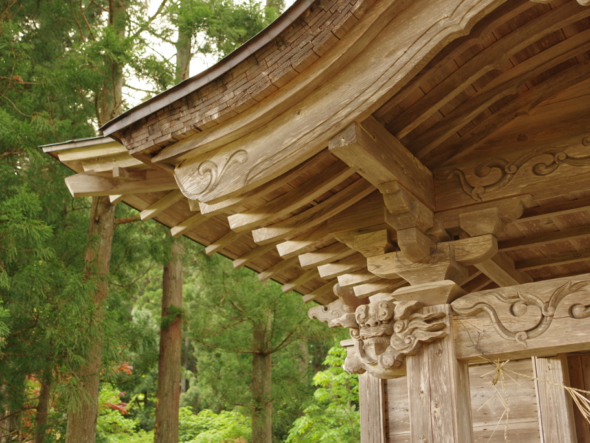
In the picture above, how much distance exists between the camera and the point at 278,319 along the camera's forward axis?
38.5 ft

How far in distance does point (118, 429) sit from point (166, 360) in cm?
344

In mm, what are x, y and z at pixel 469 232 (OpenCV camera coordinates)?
(978, 62, 3313)

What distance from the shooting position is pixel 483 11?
2.45m

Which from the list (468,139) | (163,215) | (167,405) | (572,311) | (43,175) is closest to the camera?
(572,311)

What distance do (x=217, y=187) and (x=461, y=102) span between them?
1465 millimetres

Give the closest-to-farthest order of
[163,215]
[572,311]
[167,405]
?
1. [572,311]
2. [163,215]
3. [167,405]

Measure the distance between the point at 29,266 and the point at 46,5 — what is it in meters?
5.29

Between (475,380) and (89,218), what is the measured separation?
7.59 metres

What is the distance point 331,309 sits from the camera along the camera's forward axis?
5334mm

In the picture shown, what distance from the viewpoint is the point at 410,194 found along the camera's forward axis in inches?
126

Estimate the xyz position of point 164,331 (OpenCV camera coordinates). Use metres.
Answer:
(-2.63, 2.20, 11.93)

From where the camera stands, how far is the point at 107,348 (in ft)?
26.2

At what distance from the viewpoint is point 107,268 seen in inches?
375

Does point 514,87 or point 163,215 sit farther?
point 163,215

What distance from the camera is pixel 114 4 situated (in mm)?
11208

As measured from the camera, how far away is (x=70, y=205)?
10415mm

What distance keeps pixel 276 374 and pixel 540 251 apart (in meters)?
8.74

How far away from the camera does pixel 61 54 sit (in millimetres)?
11050

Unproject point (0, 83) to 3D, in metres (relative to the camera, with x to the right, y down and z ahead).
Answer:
(-4.42, -2.07, 8.94)

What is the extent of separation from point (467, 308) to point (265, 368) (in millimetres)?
9216

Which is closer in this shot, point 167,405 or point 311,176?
point 311,176

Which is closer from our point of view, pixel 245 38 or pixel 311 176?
pixel 311 176
